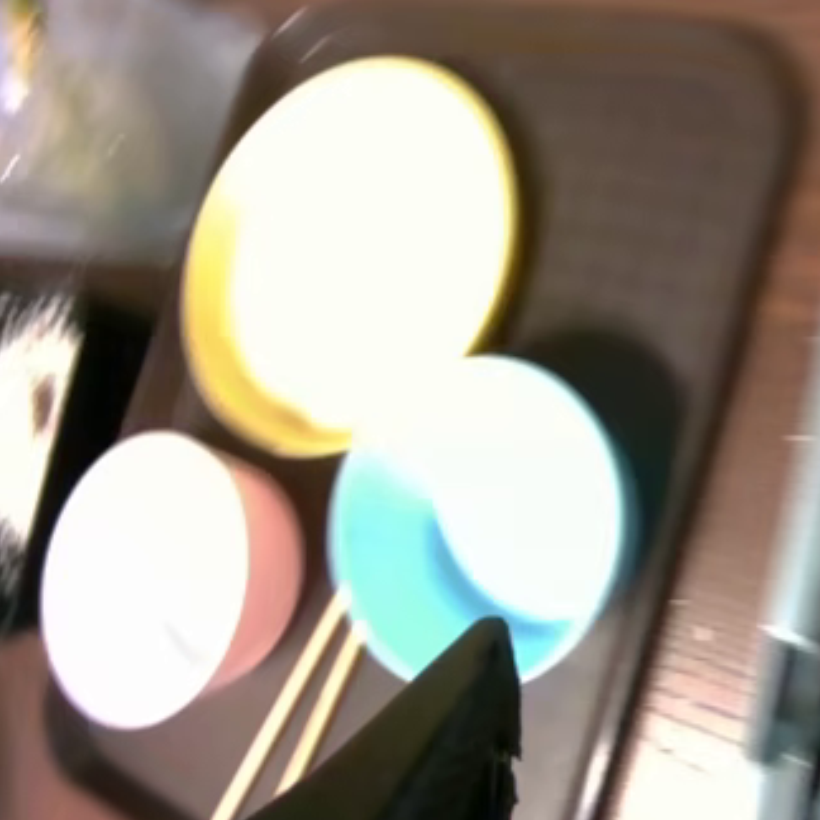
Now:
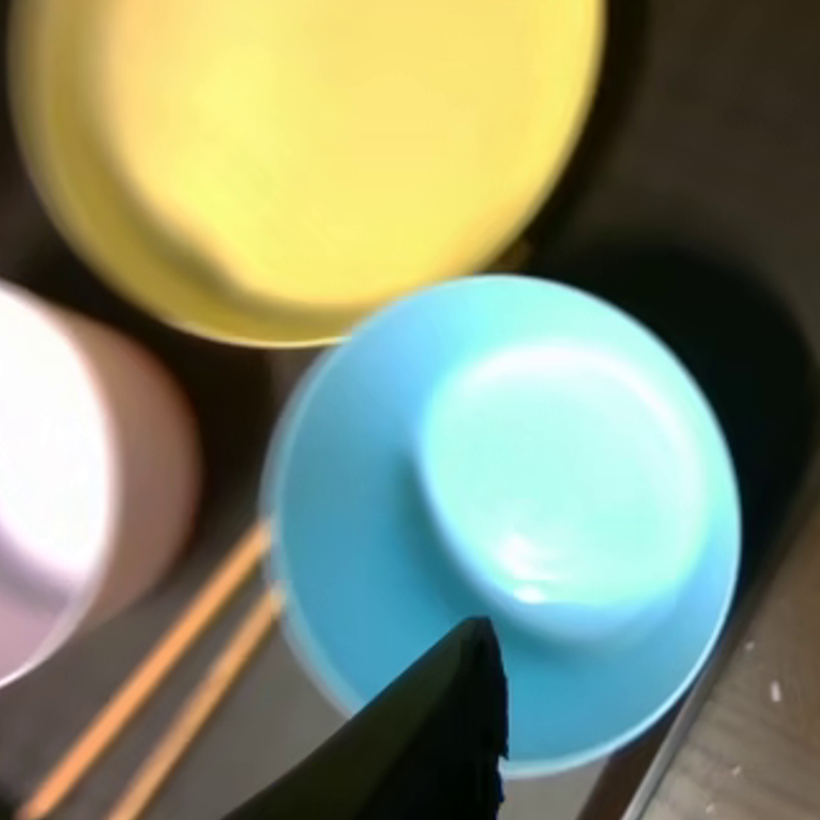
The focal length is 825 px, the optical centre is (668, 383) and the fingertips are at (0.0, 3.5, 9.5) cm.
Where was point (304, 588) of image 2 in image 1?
[371, 619]
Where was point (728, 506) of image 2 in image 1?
[623, 498]
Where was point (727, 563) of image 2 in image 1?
[625, 538]
